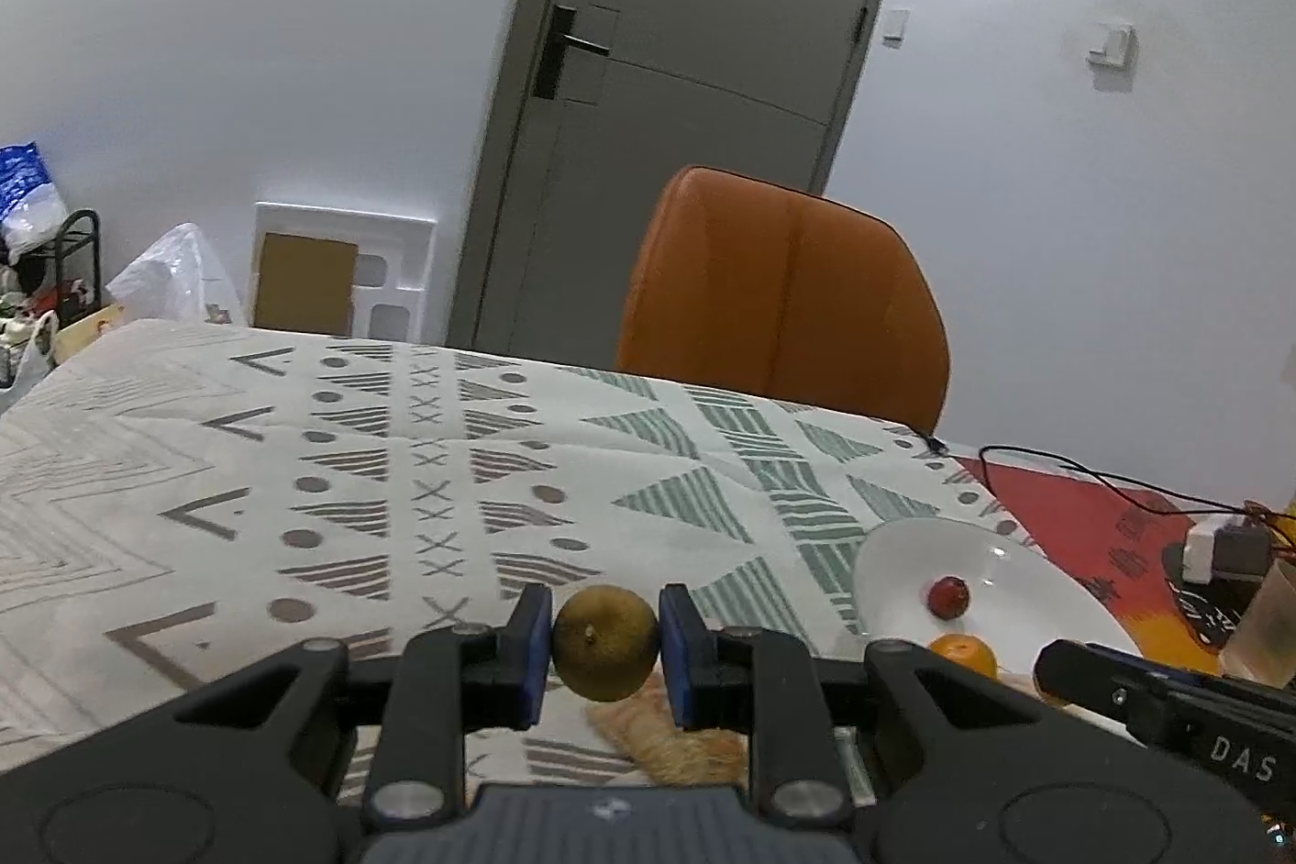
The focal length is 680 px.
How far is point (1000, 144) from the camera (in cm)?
108.0
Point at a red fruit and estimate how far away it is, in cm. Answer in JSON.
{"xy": [948, 597], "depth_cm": 33.8}
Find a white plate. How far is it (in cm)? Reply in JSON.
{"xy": [901, 560], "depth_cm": 34.9}
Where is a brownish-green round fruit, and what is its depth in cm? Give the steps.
Position in the image: (604, 643)
Opposite edges: (604, 584), (604, 703)
Size in pixels = 703 - 584 = 119 px
True size ≈ 2.4 cm
Distance = focal length · true size / size in pixels = 680 · 2.4 / 119 = 13.7 cm
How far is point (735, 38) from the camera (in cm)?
146.4
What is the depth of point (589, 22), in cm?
139.2
